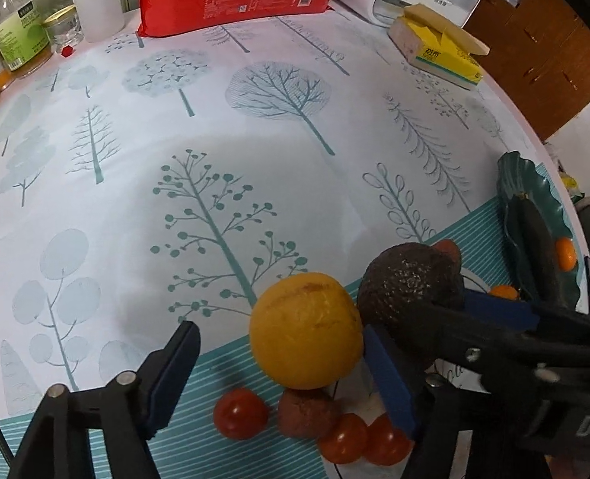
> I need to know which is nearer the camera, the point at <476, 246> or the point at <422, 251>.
The point at <422, 251>.
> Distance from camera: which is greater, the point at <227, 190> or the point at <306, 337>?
The point at <227, 190>.
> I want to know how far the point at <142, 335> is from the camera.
0.120 meters.
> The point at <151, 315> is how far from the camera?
0.125 meters.
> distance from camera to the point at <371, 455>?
0.104 meters.
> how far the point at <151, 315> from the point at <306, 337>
0.088 meters.
